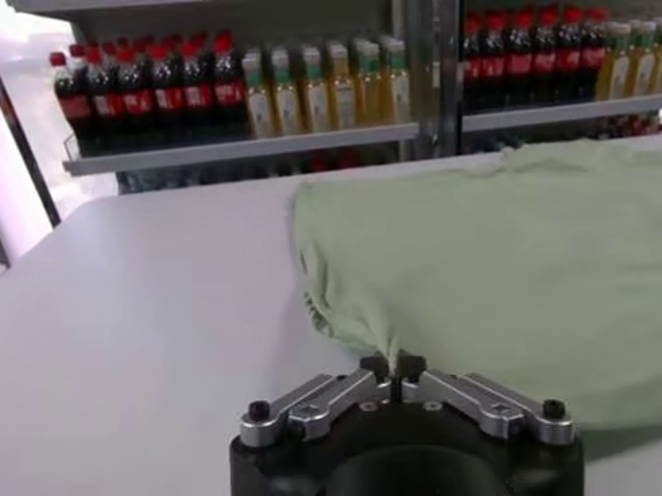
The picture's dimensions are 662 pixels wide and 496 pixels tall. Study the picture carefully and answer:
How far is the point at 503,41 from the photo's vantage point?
1.13m

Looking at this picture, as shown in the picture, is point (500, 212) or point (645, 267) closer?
point (645, 267)

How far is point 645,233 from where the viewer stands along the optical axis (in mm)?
382

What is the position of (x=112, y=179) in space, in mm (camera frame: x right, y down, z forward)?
(-782, -244, 1659)

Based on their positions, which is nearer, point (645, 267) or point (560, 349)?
point (560, 349)

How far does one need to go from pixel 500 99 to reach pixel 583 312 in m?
1.03

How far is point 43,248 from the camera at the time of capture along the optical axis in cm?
51.4

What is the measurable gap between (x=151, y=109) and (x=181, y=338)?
914mm

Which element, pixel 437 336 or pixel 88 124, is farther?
pixel 88 124

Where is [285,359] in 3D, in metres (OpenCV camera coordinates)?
(-0.032, 0.078, 0.314)

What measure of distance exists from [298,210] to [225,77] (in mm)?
728

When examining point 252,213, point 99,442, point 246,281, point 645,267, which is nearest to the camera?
point 99,442

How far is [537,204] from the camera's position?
465 mm

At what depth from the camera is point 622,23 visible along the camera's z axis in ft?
3.80

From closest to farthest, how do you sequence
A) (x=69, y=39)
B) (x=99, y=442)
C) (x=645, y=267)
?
1. (x=99, y=442)
2. (x=645, y=267)
3. (x=69, y=39)

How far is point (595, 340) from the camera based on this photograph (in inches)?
10.69

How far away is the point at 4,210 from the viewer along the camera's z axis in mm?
1803

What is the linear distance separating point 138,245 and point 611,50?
1.28 m

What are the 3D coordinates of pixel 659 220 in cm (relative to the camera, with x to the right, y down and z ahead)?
(31.6, -2.7, 40.2)

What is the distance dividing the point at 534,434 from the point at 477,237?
0.917ft

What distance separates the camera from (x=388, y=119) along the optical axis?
1.16 m

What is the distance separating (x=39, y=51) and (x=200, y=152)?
0.81 meters

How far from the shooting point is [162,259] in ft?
1.52
